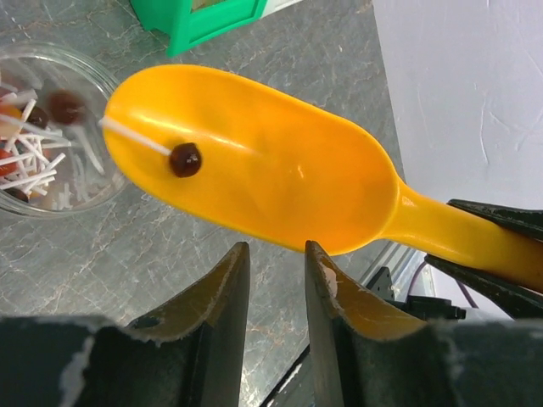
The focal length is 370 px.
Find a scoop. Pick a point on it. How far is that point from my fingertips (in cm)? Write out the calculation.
Where the fingertips would meet: pixel (275, 250), depth ≈ 14.9 cm
Scoop: pixel (296, 182), depth ≈ 15.5 cm
Ahead = object depth − fingertip depth = 15.5 − 14.9 = 0.6 cm
Right of the fingertips ≈ 0.9 cm
Down from the fingertips ≈ -2.8 cm
Distance = √(ahead² + right² + down²) = √(0.6² + 0.9² + (-2.8)²) = 3.0 cm
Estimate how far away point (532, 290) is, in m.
0.162
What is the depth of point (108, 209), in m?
0.261
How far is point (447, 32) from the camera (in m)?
0.603
